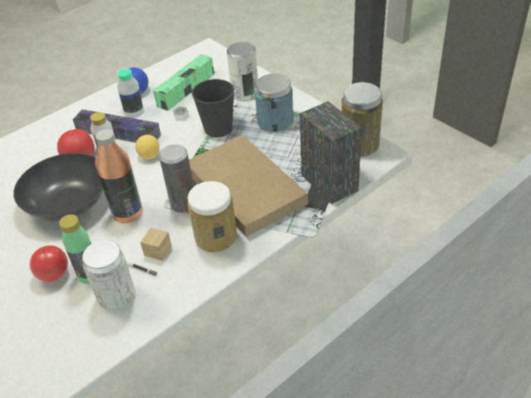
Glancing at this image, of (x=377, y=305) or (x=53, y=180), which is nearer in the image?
(x=377, y=305)

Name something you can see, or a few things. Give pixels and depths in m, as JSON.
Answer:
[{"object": "bottle", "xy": [117, 179], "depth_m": 1.146}, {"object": "jar", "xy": [364, 113], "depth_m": 1.234}]

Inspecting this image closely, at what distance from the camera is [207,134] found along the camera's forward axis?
140.2cm

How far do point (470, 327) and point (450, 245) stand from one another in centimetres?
25.5

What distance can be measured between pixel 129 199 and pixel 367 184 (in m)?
0.461

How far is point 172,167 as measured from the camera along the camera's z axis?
1145mm

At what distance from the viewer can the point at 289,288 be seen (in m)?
2.066

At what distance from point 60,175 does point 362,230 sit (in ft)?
3.946

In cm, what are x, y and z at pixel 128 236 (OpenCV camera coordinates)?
(-25.8, 7.1, 119.7)

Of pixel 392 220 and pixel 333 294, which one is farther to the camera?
pixel 392 220

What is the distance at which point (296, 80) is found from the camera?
2.924 meters

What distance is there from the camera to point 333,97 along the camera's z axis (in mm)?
2809

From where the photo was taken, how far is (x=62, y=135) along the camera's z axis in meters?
1.326

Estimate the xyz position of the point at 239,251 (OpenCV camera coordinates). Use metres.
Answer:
(-0.047, 0.095, 1.153)

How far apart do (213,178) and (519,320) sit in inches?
23.85

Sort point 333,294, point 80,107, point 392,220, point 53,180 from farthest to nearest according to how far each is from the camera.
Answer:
point 392,220 → point 333,294 → point 80,107 → point 53,180

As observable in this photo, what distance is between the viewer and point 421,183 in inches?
93.67

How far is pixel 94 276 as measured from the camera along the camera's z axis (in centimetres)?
101.4
